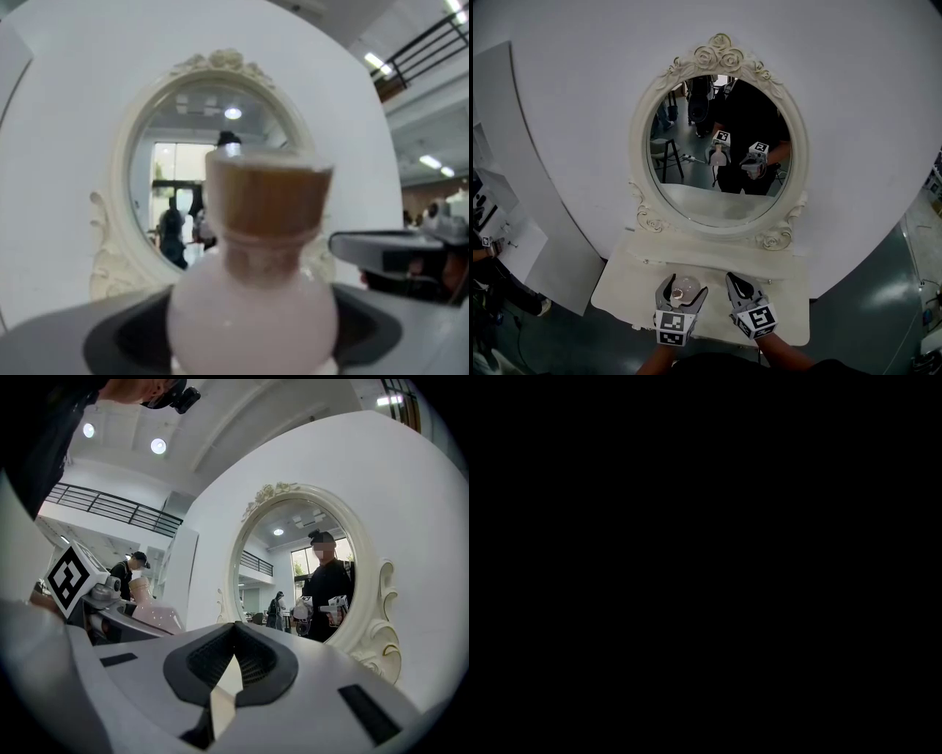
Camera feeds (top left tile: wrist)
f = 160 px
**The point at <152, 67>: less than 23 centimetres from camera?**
no

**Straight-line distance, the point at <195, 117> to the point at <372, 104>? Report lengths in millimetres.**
Somewhere around 874 millimetres.

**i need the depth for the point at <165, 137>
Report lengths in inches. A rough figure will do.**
Close to 16 inches.

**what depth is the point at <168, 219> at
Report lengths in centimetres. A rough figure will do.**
Somewhere near 36 centimetres.

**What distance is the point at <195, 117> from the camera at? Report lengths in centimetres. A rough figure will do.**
About 42 centimetres.

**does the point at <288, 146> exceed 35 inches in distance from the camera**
no

